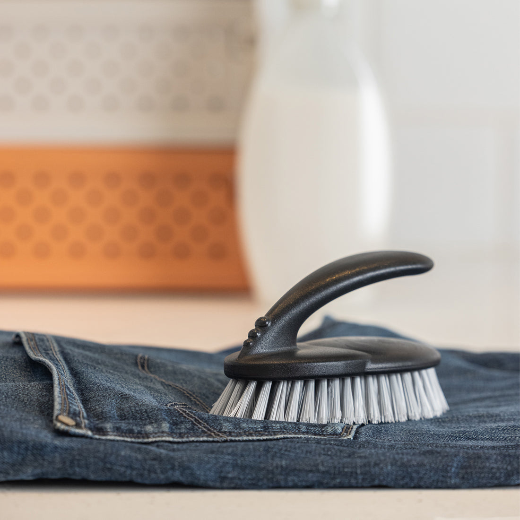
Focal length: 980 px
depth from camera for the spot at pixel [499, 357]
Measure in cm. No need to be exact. Around 83 cm.
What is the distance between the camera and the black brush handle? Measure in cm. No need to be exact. Around 59 cm.
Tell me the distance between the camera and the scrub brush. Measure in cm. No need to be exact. Around 58 cm.
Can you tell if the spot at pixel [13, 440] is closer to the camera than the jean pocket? Yes.
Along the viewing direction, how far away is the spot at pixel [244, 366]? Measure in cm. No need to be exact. Around 57 cm.
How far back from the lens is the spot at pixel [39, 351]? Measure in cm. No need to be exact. Around 62 cm.
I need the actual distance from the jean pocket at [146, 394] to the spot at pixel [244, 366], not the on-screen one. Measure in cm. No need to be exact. Around 7 cm.
